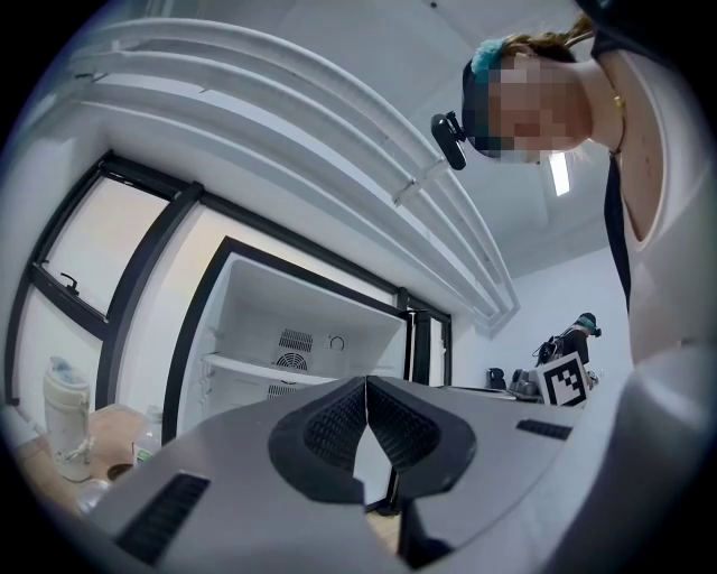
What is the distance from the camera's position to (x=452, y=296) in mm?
1517

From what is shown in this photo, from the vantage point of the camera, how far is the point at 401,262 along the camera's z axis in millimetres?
1153

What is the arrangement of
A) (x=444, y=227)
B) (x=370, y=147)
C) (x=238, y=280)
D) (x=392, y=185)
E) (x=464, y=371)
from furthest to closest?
1. (x=464, y=371)
2. (x=444, y=227)
3. (x=392, y=185)
4. (x=370, y=147)
5. (x=238, y=280)

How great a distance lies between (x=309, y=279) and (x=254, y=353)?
0.822 ft

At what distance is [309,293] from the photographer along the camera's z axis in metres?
0.286

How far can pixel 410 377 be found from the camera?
326 millimetres

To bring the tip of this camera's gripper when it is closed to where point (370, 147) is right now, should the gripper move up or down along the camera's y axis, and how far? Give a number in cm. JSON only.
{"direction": "up", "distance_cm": 73.5}

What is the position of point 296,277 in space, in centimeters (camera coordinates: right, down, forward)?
(-10.3, -1.7, 26.0)

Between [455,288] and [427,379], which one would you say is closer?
[427,379]

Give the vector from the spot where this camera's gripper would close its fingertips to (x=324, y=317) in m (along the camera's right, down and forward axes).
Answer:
(-0.096, 0.018, 0.290)

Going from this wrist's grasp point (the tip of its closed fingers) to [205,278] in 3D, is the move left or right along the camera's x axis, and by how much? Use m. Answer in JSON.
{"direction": "left", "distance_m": 0.219}

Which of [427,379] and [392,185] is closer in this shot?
[427,379]

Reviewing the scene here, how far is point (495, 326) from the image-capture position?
6.991ft

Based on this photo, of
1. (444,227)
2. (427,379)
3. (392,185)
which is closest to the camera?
(427,379)

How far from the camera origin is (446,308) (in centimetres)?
178.1

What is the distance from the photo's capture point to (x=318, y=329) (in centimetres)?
46.0

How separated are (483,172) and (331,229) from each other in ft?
6.723

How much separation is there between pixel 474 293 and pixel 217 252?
87.04 inches

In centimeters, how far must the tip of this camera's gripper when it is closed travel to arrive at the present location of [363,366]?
36.4

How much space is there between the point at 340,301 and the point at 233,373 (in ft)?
1.003

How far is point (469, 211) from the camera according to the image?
0.884m

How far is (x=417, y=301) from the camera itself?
5.178 ft

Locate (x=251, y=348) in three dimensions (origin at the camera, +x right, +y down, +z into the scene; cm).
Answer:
(-26.1, 14.3, 35.1)

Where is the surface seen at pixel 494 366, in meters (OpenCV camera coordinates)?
(1.910, 1.113, 1.919)

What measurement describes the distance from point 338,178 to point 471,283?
159.3 centimetres

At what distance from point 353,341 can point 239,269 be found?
375 millimetres

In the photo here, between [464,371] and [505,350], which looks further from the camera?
[505,350]
